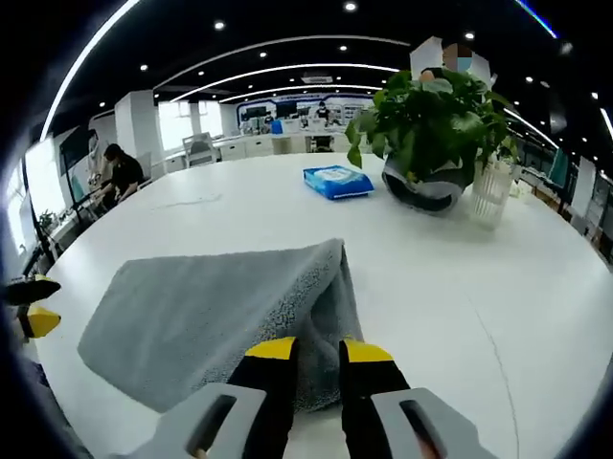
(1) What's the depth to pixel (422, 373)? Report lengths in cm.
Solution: It's about 12.1 centimeters away.
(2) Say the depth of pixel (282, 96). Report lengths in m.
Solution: It's 5.080 meters away.
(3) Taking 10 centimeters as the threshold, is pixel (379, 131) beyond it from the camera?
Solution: yes
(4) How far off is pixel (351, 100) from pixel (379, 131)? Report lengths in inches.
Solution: roughly 247.8 inches
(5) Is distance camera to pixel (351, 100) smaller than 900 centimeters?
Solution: yes
